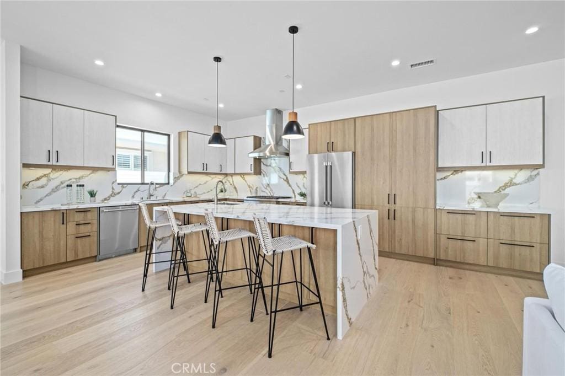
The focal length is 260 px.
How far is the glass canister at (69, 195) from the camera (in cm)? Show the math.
Edge pixels: (69, 183), (69, 204)
True span: about 32.2 cm
Apparent span = 204 - 183 = 21 px
Depth = focal length * true span / apparent span = 260 * 32.2 / 21 = 398.7 cm
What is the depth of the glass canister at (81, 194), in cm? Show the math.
Edge pixels: (80, 183), (80, 203)
True span: about 31.5 cm
Apparent span = 203 - 183 = 20 px
Depth = focal length * true span / apparent span = 260 * 31.5 / 20 = 409.5 cm
